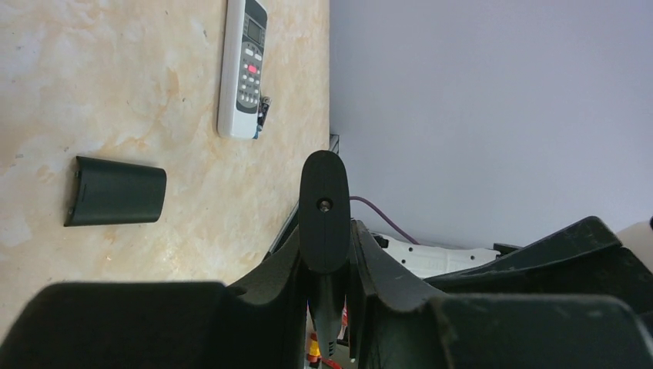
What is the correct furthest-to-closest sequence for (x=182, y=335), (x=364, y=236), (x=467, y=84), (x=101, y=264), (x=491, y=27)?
(x=467, y=84), (x=491, y=27), (x=101, y=264), (x=364, y=236), (x=182, y=335)

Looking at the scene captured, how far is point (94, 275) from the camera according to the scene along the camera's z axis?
8.11 inches

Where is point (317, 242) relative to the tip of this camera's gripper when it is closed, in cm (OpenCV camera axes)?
(-0.4, -0.3, -5.6)

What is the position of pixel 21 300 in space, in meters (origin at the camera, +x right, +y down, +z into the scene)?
(-0.157, 0.059, 0.167)

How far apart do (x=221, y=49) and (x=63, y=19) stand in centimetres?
14.2

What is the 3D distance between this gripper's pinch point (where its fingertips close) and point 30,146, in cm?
15.2

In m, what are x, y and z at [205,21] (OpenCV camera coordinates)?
(-0.104, -0.134, 0.270)

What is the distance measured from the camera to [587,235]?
0.195 metres

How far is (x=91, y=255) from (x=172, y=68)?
0.456ft

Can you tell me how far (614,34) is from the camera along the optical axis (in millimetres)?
539

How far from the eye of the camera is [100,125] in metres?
0.194

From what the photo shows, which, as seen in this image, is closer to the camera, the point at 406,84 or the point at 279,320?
the point at 279,320

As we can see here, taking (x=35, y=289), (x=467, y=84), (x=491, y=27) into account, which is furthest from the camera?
(x=467, y=84)

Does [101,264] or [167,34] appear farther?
[167,34]

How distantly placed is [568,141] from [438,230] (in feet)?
1.156

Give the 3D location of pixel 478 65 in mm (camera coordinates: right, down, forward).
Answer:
(275, -223, 620)

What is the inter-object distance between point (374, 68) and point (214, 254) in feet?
1.647

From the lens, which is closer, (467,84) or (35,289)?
(35,289)

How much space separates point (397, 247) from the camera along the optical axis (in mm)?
513

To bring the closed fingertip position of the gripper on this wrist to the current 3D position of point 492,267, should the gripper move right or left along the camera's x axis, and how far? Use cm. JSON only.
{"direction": "right", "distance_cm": 9.4}

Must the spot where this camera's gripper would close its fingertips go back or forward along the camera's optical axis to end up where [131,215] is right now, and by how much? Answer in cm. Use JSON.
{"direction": "forward", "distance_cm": 6.7}

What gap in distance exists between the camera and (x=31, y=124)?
15.8cm

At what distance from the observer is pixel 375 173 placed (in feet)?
2.697

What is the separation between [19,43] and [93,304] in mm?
182

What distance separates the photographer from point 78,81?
0.580ft

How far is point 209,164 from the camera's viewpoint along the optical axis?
0.308 metres

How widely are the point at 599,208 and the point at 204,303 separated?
0.899 m
